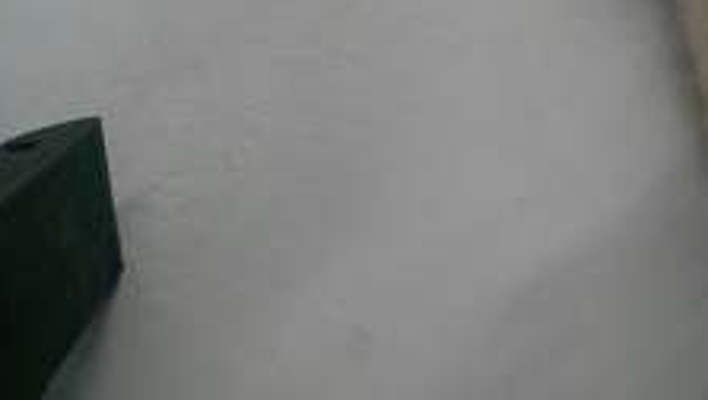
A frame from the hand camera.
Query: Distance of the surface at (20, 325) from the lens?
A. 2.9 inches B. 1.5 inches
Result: A
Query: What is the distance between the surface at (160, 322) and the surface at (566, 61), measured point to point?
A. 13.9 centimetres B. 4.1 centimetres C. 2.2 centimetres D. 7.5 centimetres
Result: D
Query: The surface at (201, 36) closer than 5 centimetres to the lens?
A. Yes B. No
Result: B
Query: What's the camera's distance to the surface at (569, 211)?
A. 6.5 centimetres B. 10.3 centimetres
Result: B
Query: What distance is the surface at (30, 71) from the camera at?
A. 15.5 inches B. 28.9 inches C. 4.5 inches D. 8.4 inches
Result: C
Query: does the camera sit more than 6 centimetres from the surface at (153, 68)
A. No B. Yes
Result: B
